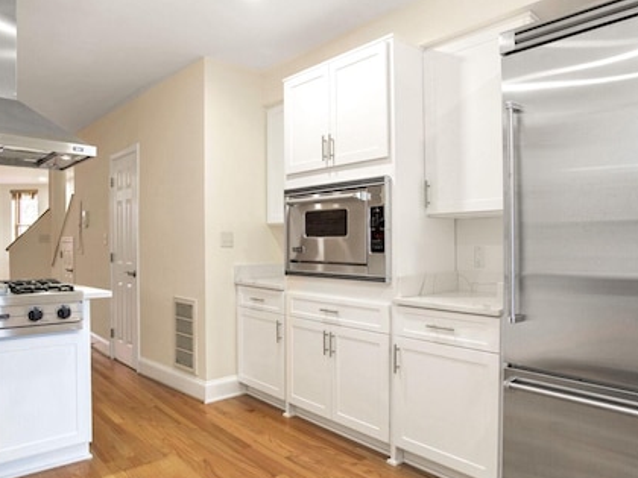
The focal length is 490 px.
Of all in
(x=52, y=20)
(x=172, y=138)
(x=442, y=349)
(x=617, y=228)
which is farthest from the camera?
(x=172, y=138)

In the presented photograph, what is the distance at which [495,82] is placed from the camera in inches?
99.8

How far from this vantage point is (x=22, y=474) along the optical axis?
2.56m

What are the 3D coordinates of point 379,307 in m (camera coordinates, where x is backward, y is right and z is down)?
(-2.72, 0.33, 0.38)

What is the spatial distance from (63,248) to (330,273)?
209 inches

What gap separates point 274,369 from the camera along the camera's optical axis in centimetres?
350

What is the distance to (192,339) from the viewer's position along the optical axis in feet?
12.8

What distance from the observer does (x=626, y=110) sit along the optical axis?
1.77 m

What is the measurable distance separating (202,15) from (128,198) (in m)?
2.38

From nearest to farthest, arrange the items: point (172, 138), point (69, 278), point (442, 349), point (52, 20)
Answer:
1. point (442, 349)
2. point (52, 20)
3. point (172, 138)
4. point (69, 278)

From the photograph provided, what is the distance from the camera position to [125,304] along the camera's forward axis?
4944 millimetres

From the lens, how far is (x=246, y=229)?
4057 mm

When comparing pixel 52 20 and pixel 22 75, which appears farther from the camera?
pixel 22 75

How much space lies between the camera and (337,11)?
10.3 feet

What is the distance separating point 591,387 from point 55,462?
2670 millimetres

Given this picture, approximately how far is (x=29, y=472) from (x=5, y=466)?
0.13 m

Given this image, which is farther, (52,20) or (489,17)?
(52,20)

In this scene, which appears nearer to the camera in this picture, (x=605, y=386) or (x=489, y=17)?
(x=605, y=386)

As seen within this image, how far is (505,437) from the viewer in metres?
2.12

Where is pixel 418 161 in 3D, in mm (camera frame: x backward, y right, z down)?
(-2808, 570, -443)

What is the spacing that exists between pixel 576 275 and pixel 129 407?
10.3 feet

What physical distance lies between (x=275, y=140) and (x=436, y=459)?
107 inches

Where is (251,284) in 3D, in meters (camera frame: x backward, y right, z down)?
(-3.74, -0.51, 0.35)
